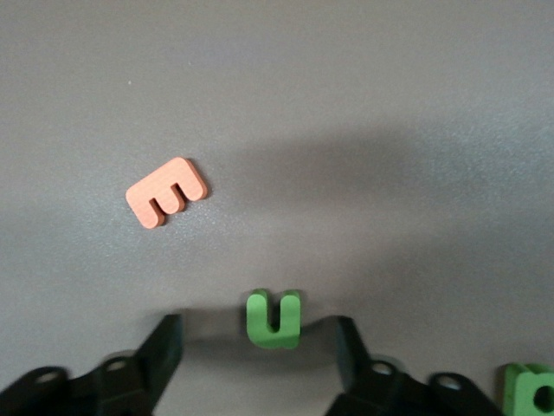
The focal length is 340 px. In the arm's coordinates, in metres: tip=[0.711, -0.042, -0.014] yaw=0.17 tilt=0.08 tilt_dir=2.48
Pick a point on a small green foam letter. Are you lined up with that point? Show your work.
Small green foam letter: pixel (264, 335)
Where the gripper would land: (258, 338)
Offset right in the picture ≈ 0.004 m
Offset up in the picture ≈ 0.008 m
Picture right, in the arm's axes = (cos(yaw), sin(yaw)) = (cos(0.17), sin(0.17)) = (0.986, 0.169)
Picture up, in the arm's axes = (-sin(yaw), cos(yaw)) = (-0.169, 0.986)
Move = offset right * picture right + offset up * picture up = 0.004 * (0.986, 0.169) + 0.008 * (-0.169, 0.986) = (0.003, 0.009) m
New position = tip + move = (0.711, -0.042) + (0.003, 0.009) = (0.714, -0.033) m
Length of the move = sqrt(0.003^2 + 0.009^2) = 0.009 m
Lined up (within 0.02 m)? 0.009 < 0.02, so yes
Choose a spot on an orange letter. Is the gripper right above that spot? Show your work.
Orange letter: pixel (158, 186)
Where the gripper would land: (258, 338)
Offset right in the picture ≈ -0.040 m
Offset up in the picture ≈ 0.075 m
Picture right, in the arm's axes = (cos(yaw), sin(yaw)) = (cos(0.17), sin(0.17)) = (0.986, 0.169)
Picture up, in the arm's axes = (-sin(yaw), cos(yaw)) = (-0.169, 0.986)
Move = offset right * picture right + offset up * picture up = -0.040 * (0.986, 0.169) + 0.075 * (-0.169, 0.986) = (-0.052, 0.067) m
New position = tip + move = (0.711, -0.042) + (-0.052, 0.067) = (0.659, 0.025) m
Length of the move = sqrt((-0.052)^2 + 0.067^2) = 0.085 m
Lined up (within 0.02 m)? 0.085 >= 0.02, so no
